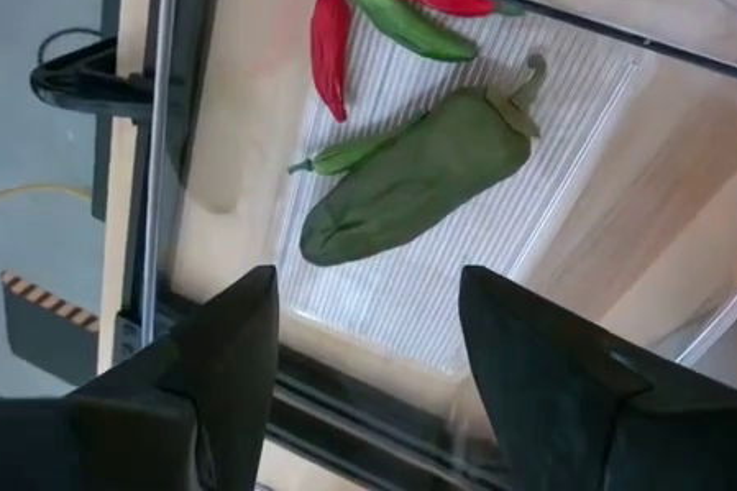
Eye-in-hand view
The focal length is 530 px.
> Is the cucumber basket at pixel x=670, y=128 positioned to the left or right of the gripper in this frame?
right
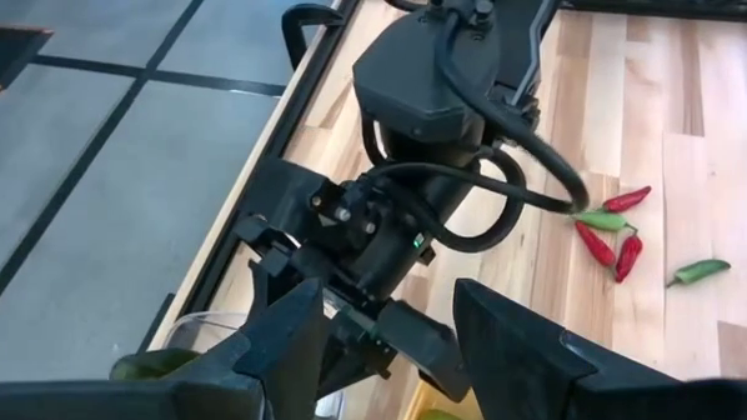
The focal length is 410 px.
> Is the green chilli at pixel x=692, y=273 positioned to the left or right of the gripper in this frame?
right
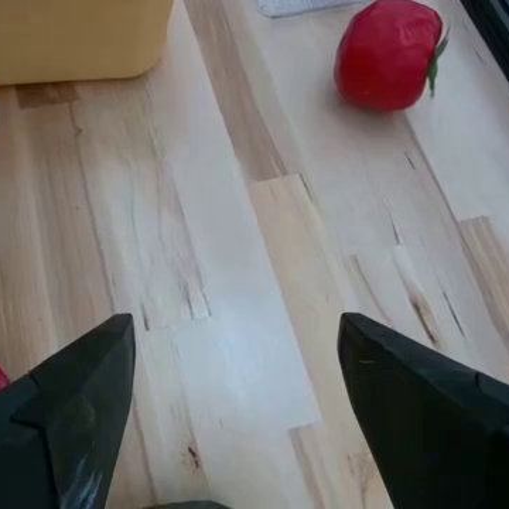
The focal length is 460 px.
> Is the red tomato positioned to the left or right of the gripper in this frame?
right
